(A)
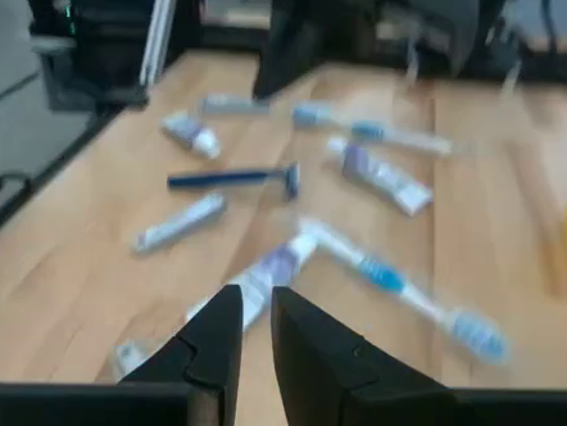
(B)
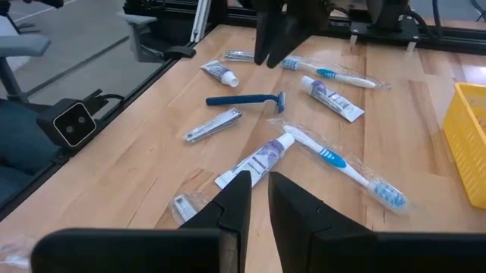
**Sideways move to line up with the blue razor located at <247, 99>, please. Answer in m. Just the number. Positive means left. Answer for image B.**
0.002

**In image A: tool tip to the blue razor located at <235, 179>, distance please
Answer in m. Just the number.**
0.268

